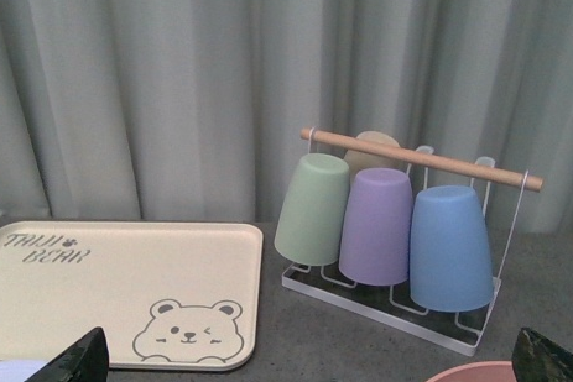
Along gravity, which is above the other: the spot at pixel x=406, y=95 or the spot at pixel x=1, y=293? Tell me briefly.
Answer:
It's the spot at pixel x=406, y=95.
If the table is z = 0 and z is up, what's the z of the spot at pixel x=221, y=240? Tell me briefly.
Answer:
Its height is 0.0 centimeters.
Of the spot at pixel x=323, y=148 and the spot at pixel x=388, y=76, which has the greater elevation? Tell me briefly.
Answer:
It's the spot at pixel x=388, y=76.
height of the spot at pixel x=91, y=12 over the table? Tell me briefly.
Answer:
It's 29.6 centimeters up.
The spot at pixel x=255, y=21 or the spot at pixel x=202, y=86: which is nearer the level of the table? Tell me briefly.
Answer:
The spot at pixel x=202, y=86 is lower.
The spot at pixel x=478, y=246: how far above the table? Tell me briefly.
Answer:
It's 12.4 centimeters up.
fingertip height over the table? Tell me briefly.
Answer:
The tips are 29.7 centimeters up.
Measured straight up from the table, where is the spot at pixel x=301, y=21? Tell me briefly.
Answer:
Its height is 28.1 centimeters.
